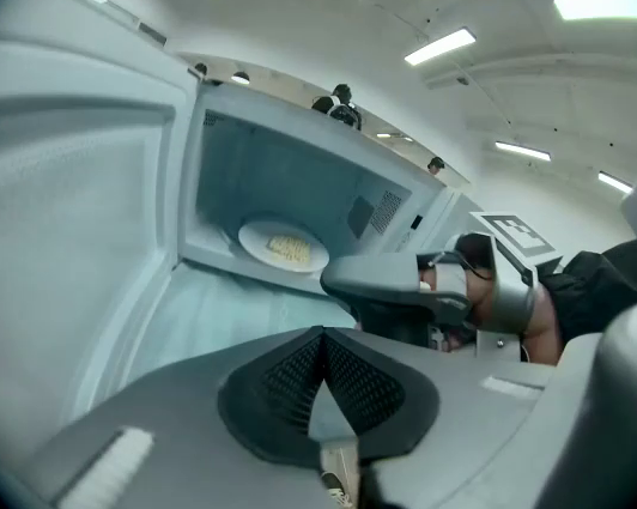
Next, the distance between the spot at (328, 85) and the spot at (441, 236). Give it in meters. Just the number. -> 3.88
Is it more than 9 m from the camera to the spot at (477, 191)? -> no
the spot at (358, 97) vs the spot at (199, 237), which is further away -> spot at (358, 97)
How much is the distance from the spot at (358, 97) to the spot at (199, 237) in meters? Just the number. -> 4.01
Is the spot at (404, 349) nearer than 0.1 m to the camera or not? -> yes
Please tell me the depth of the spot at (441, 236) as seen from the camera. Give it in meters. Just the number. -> 0.22
